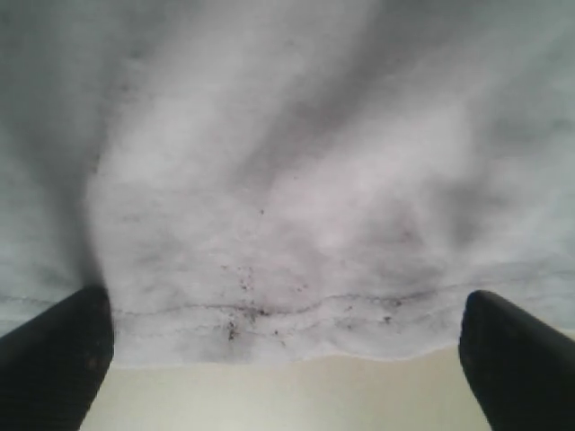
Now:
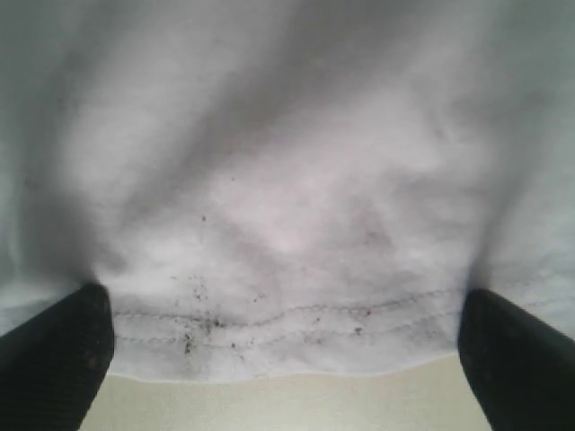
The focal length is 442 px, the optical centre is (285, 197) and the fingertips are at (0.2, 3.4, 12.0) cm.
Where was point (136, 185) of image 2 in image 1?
[199, 179]
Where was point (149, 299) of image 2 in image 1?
[197, 290]
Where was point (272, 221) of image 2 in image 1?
[321, 218]
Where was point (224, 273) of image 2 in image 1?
[272, 264]
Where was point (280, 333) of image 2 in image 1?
[316, 319]
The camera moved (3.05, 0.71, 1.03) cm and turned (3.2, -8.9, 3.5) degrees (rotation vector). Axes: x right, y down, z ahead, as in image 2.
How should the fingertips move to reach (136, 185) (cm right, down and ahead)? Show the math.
In image 1: (199, 179)
Lens distortion: small
Corrected for the turn = (199, 179) rotated by (-3.2, 8.9, -3.5) degrees = (269, 207)
Shift in x = 269 - 136 = 133 px
Pixels from centre = 269 - 285 = -16 px
Depth = (focal length × move right - pixels from centre × move ahead) / shift = (442 × 3.05 - (-16) × 1.03) / 133 = (1348.1 - (-16.48)) / 133 = 1364.58 / 133 = 10.3 cm
Right of the camera = (x - centre x) × depth / focal length = (136 - 285) × 10.3 / 442 = -3.5 cm
Down from the camera = (y - centre y) × depth / focal length = (185 - 197) × 10.3 / 442 = -0.3 cm
From the fingertips = (right, down, depth) - fingertips = (-3.5, -0.3, 10.3) - (0.2, 3.4, 12.0) = (-3.7, -3.7, -1.7) cm
Between the fingers? no
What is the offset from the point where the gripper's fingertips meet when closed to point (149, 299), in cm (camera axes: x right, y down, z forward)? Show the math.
In image 1: (197, 290)
Lens distortion: small
Corrected for the turn = (197, 290) rotated by (-3.2, 8.9, -3.5) degrees = (273, 317)
Shift in x = 273 - 149 = 124 px
Pixels from centre = 273 - 285 = -12 px
Depth = (focal length × move right - pixels from centre × move ahead) / shift = (442 × 3.05 - (-12) × 1.03) / 124 = (1348.1 - (-12.36)) / 124 = 1360.46 / 124 = 11.0 cm
Right of the camera = (x - centre x) × depth / focal length = (149 - 285) × 11.0 / 442 = -3.4 cm
Down from the camera = (y - centre y) × depth / focal length = (299 - 197) × 11.0 / 442 = 2.5 cm
From the fingertips = (right, down, depth) - fingertips = (-3.4, 2.5, 11.0) - (0.2, 3.4, 12.0) = (-3.6, -0.9, -1.0) cm
Between the fingers? maybe
